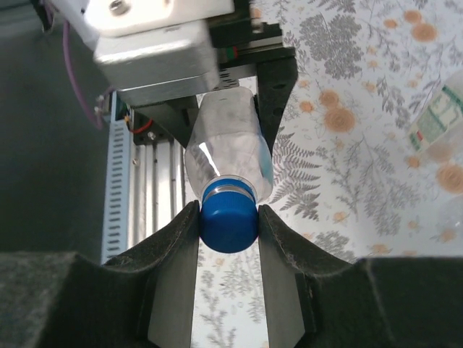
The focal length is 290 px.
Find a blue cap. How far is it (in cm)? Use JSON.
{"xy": [228, 210], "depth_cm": 13.4}
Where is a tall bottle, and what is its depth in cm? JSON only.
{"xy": [227, 154], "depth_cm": 16.9}
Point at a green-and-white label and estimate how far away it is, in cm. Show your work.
Position in the image: (443, 114)
Edge pixels: (423, 111), (447, 131)
Span in the image = sqrt((447 - 423)^2 + (131 - 111)^2) = 31 px
True span ≈ 3.8 cm
Distance from the camera = focal length * true span / span in the image = 290 * 3.8 / 31 = 35.5 cm
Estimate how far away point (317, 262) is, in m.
0.07
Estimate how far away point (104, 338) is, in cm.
4.5
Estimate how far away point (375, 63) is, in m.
0.47
